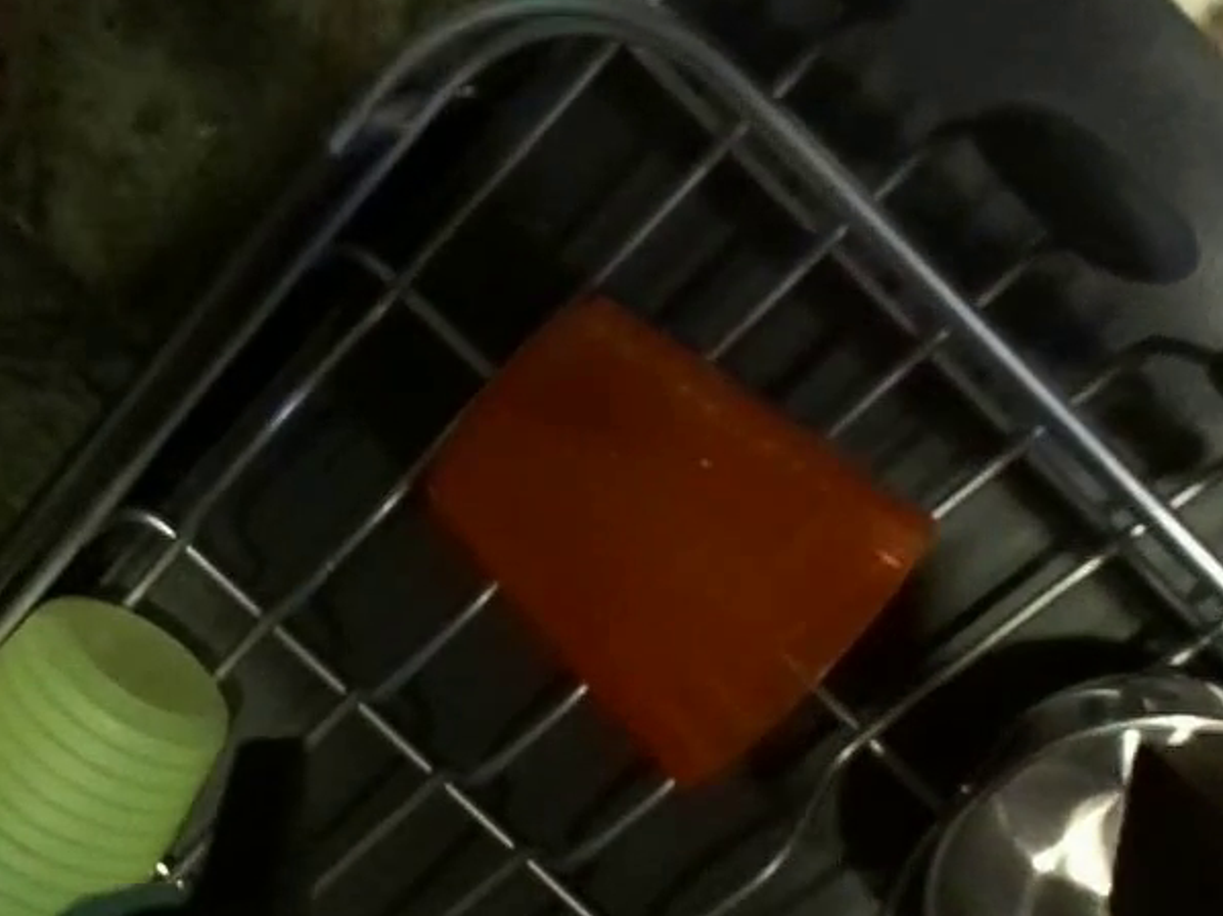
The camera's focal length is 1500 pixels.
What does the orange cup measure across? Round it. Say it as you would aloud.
Nine centimetres
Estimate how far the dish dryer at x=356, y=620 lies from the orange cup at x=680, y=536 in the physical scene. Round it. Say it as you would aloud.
Thirteen centimetres
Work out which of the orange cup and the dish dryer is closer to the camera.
The orange cup
